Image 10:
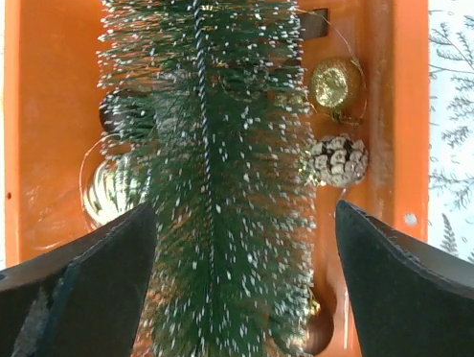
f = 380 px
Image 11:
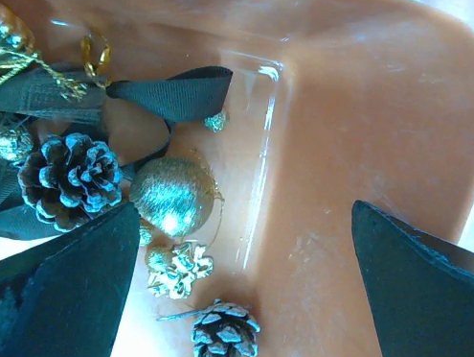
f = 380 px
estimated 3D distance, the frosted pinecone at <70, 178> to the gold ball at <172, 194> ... 0.042 m.
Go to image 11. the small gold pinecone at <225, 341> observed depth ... 0.205 m.
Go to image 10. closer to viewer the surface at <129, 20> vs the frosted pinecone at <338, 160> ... The surface at <129, 20>.
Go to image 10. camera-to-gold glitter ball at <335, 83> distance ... 0.251 m.
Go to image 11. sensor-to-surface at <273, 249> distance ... 0.213 m.
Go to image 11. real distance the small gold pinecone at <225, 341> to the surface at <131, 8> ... 0.170 m.
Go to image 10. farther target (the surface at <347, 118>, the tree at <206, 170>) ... The surface at <347, 118>.
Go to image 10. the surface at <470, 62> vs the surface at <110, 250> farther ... The surface at <470, 62>.
